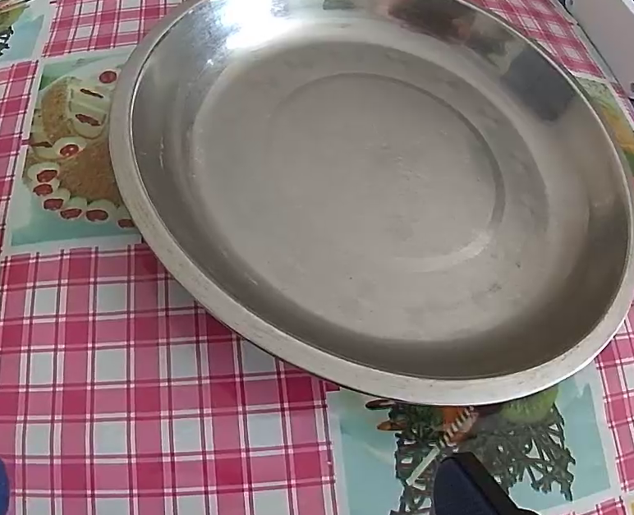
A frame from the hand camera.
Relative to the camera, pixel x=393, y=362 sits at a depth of 6.7 in.
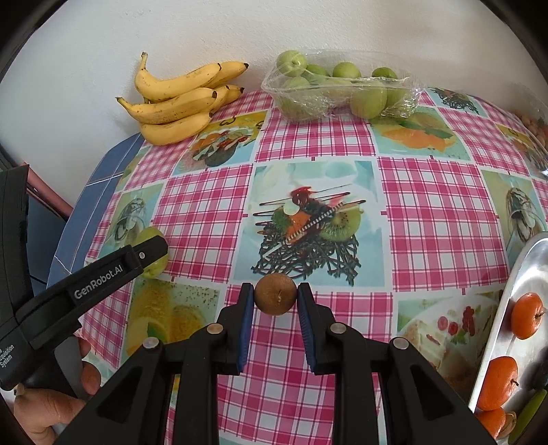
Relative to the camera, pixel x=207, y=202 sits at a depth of 8.2 in.
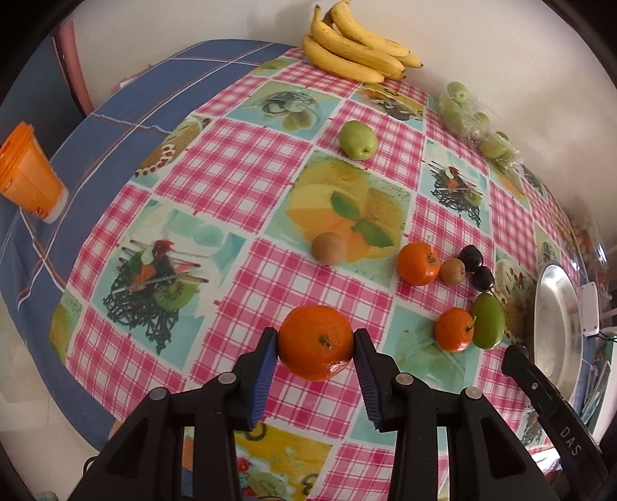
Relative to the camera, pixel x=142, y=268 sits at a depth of 6.4 in.
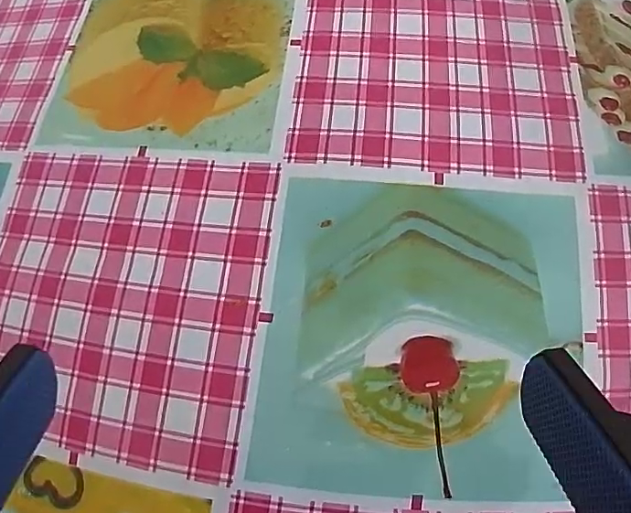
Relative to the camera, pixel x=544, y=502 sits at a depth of 6.7 in.
